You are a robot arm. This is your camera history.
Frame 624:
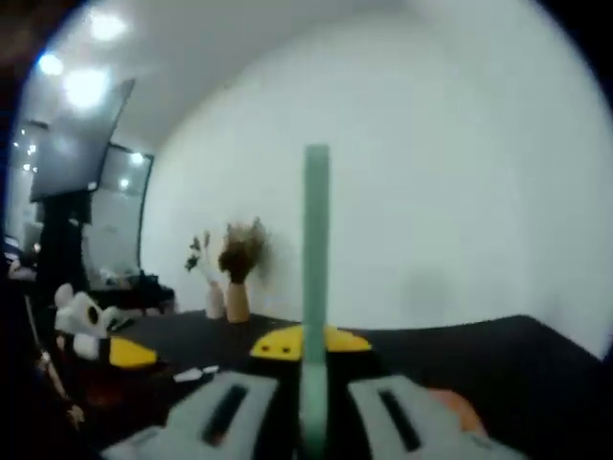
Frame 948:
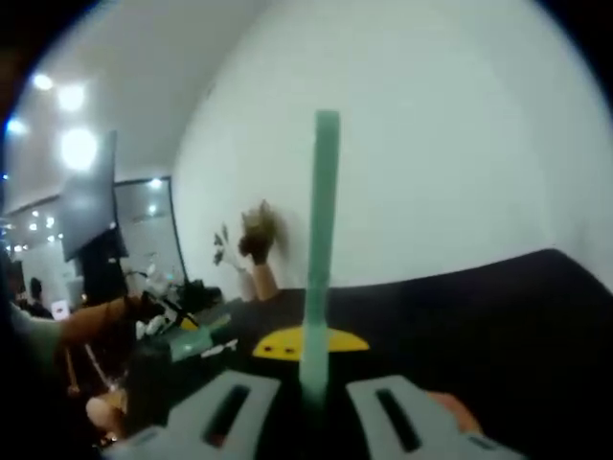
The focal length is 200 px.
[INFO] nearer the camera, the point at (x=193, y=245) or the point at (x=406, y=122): The point at (x=406, y=122)
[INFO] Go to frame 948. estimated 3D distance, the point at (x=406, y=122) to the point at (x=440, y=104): 4.3 inches
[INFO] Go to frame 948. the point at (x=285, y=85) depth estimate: 25.9 inches
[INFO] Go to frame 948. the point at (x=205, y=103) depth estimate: 47.8 inches
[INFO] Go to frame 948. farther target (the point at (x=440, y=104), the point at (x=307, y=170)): The point at (x=307, y=170)
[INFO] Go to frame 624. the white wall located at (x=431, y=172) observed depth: 19.5 inches
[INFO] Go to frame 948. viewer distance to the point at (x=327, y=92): 21.8 inches
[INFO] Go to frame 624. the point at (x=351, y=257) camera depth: 23.2 inches
